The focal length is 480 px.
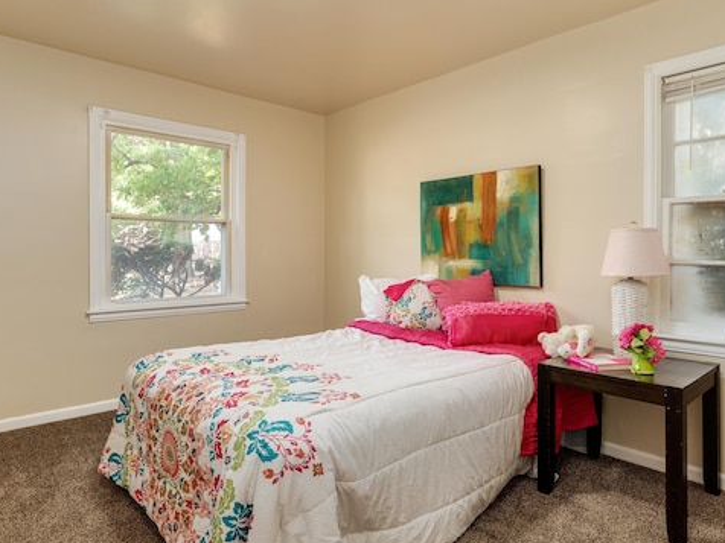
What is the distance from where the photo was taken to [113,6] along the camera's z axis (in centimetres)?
271

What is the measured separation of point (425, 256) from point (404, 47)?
4.81ft

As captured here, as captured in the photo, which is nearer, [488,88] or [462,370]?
[462,370]

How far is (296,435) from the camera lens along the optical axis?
4.90 feet

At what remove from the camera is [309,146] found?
4.60 meters

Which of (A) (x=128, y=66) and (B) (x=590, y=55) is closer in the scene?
(B) (x=590, y=55)

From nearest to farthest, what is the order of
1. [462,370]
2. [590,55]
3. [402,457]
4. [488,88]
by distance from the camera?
[402,457], [462,370], [590,55], [488,88]

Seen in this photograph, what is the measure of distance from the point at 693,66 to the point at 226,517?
2.81 meters

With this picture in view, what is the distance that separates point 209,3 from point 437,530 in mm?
2763

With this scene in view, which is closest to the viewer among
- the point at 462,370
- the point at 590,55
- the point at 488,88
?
the point at 462,370

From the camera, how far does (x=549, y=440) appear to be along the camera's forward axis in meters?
2.17

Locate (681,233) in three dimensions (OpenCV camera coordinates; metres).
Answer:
(1.68, -0.20, 2.37)

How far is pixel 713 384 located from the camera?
212 centimetres

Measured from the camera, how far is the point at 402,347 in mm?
2645

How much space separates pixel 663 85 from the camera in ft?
7.84

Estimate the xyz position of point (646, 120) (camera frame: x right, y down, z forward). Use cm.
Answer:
(151, -80, 240)

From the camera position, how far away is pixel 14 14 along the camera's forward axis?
287cm

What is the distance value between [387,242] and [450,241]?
734 millimetres

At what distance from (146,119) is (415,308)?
2448 millimetres

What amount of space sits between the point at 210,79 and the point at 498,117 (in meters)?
2.22

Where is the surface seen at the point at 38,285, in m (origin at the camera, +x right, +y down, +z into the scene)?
(-2.12, 0.09, 3.36)

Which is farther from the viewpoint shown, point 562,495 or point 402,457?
point 562,495

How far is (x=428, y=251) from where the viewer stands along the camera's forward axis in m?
3.60
